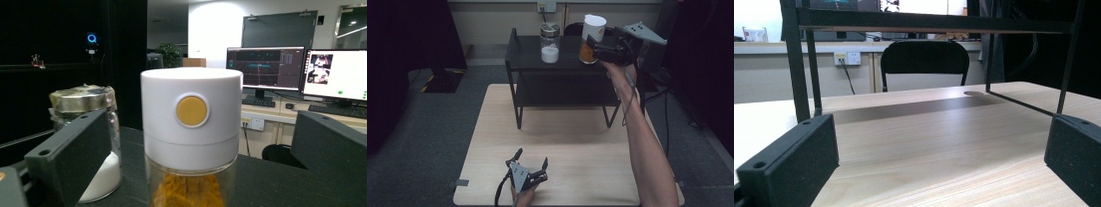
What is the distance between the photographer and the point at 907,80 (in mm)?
1525

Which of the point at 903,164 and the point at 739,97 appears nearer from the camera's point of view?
the point at 903,164

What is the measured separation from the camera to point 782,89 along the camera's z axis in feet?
4.620

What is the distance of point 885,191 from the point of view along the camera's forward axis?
0.679ft

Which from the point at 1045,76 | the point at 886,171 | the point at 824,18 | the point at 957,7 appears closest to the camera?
the point at 824,18

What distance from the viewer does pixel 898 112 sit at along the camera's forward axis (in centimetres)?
44.4

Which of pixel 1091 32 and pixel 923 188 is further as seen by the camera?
pixel 1091 32

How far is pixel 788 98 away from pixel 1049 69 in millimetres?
1739

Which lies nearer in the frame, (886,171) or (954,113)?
(886,171)

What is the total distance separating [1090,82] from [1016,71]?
0.433 m

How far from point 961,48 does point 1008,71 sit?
2.321ft

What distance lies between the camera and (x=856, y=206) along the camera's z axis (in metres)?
0.188

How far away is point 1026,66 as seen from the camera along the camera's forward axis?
4.857 ft

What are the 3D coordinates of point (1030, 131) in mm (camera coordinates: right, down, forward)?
(180, 44, 341)

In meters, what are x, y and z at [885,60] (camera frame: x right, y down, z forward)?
(-0.143, -0.198, 0.999)

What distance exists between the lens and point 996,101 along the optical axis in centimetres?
51.8

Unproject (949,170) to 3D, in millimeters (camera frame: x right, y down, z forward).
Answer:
(35, 75, 240)

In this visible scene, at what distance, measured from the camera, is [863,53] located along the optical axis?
60.62 inches

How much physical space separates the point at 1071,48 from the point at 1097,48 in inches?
43.86

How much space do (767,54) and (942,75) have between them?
1.146m

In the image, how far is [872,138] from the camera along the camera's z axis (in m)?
0.329

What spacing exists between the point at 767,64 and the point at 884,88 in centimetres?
80.0

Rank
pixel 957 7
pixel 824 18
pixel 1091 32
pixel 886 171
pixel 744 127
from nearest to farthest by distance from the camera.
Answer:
pixel 824 18, pixel 886 171, pixel 744 127, pixel 1091 32, pixel 957 7
